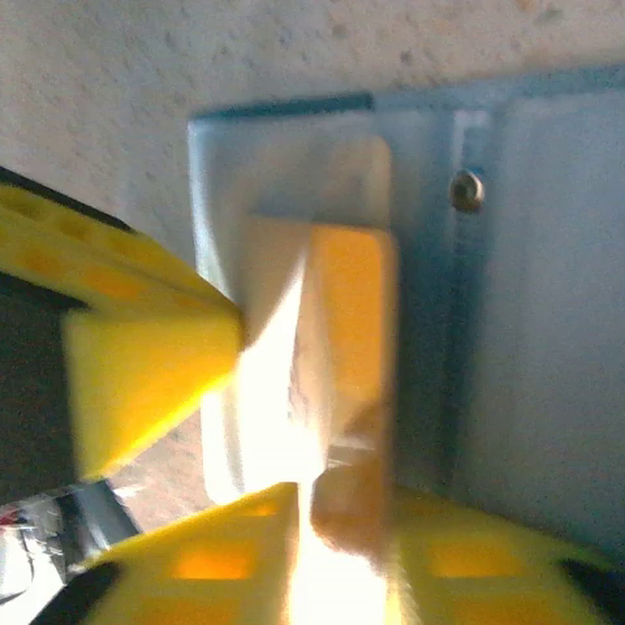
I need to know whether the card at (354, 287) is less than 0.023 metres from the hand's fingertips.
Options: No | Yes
No
